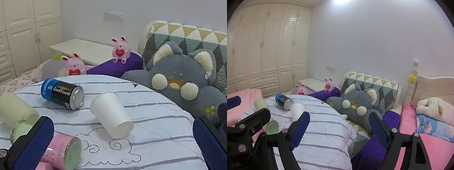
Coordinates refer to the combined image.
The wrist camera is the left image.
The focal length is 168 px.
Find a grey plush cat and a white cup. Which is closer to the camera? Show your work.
Grey plush cat: pixel (183, 83), depth: about 84.5 cm
White cup: pixel (112, 114), depth: about 32.6 cm
Comparison: 32.6 < 84.5
Answer: white cup
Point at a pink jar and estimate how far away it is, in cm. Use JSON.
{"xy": [63, 152], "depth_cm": 22.9}
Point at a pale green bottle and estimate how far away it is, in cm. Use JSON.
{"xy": [17, 110], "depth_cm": 31.2}
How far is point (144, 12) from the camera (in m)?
1.306
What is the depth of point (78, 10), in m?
1.839
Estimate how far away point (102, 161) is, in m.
0.275
